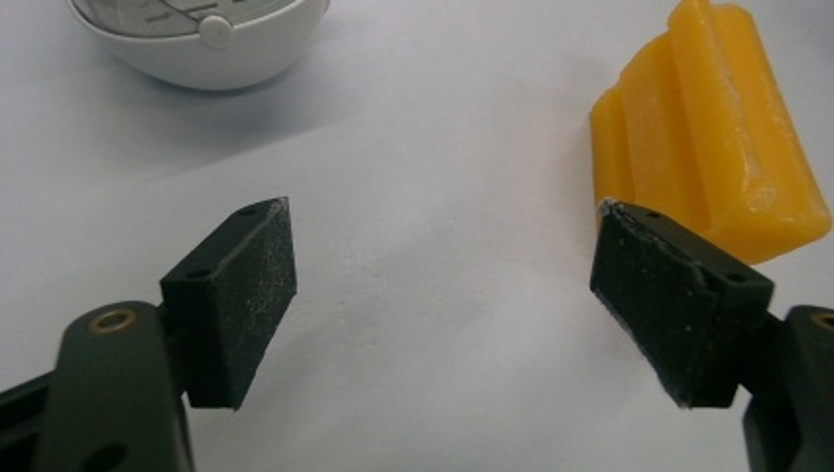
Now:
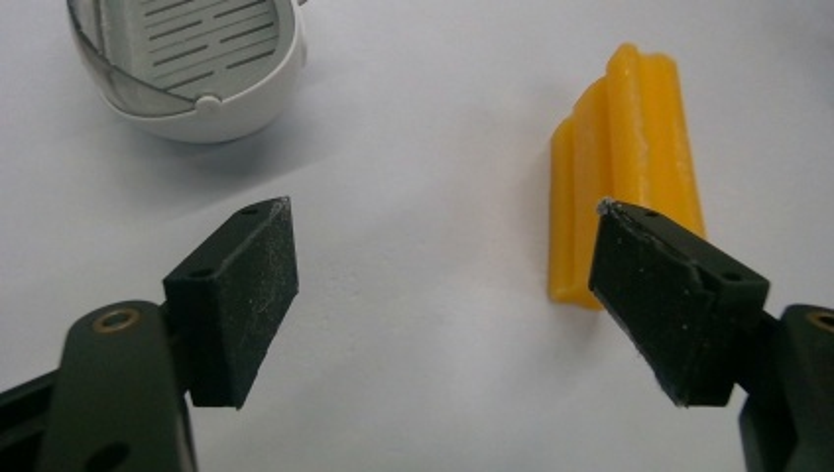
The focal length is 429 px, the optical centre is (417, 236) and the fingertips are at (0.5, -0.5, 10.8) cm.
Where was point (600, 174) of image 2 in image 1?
[671, 138]
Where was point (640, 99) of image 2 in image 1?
[720, 46]
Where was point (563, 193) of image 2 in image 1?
[612, 169]
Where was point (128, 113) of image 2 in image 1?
[112, 33]
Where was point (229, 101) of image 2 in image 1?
[241, 27]
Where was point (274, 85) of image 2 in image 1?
[292, 22]
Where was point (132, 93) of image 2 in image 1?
[116, 3]
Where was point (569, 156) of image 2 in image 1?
[618, 126]
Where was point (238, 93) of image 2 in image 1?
[252, 20]
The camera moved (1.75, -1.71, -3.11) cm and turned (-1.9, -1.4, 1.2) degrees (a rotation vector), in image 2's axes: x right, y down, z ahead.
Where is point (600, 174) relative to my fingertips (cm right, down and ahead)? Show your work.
Match in image 1: (671, 138)
Lens distortion: small
Without the rotation = (671, 138) rotated by (1.9, 1.4, -1.2) degrees = (685, 116)
Shift in x = 685 − 600 = 85 px
Pixels from centre = 685 − 417 = 268 px
Depth = (focal length × move right − pixels from centre × move ahead) ÷ shift = (429 × 1.75 − 268 × (-3.11)) ÷ 85 = (750.75 − (-833.48)) ÷ 85 = 1584.23 ÷ 85 = 18.6 cm
Right of the camera = (x − centre x) × depth ÷ focal length = (600 − 417) × 18.6 ÷ 429 = 7.9 cm
Down from the camera = (y − centre y) × depth ÷ focal length = (174 − 236) × 18.6 ÷ 429 = -2.7 cm
Offset = (right, down, depth) − fingertips = (7.9, -2.7, 18.6) − (0.5, -0.5, 10.8) = (7.4, -2.2, 7.8) cm
If I closed now, would that point be between the fingertips? no
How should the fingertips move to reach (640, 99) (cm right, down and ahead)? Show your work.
Match in image 1: (720, 46)
Lens distortion: small
Without the rotation = (720, 46) rotated by (1.9, 1.4, -1.2) degrees = (737, 18)
Shift in x = 737 − 640 = 97 px
Pixels from centre = 737 − 417 = 320 px
Depth = (focal length × move right − pixels from centre × move ahead) ÷ shift = (429 × 1.75 − 320 × (-3.11)) ÷ 97 = (750.75 − (-995.2)) ÷ 97 = 1745.95 ÷ 97 = 18.0 cm
Right of the camera ≈ 9.5 cm
Down from the camera ≈ -5.8 cm
Offset = (right, down, depth) − fingertips = (9.5, -5.8, 18.0) − (0.5, -0.5, 10.8) = (9.0, -5.3, 7.2) cm
If I closed now, would that point be between the fingertips? no
